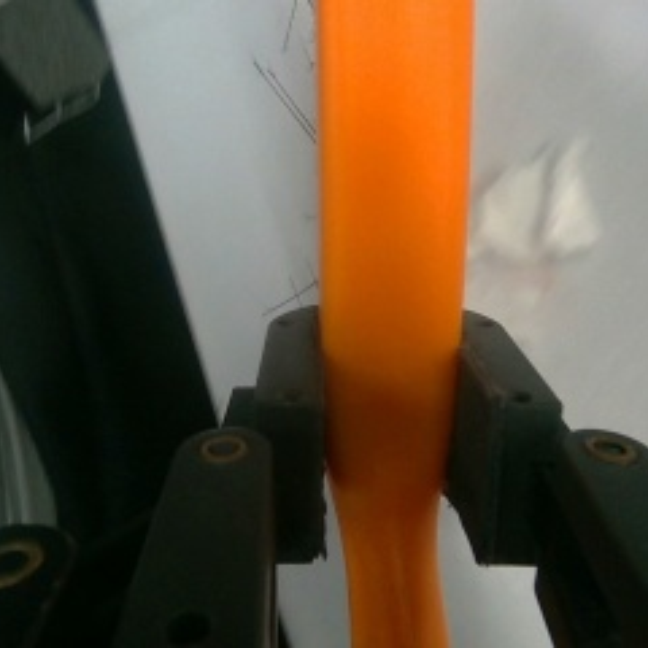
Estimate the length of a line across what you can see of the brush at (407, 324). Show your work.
Real span ≈ 2.1 cm
Edges: (319, 324), (460, 324)
Span in the image = 460 - 319 = 141 px
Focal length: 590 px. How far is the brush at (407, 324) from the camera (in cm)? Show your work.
Distance = focal length × real span / span in the image = 590 × 2.1 / 141 = 8.8 cm
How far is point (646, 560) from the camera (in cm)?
5.3
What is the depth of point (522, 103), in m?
0.185
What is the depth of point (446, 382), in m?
0.091
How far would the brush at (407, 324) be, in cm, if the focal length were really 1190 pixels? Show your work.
Distance = focal length × real span / span in the image = 1190 × 2.1 / 141 = 17.7 cm
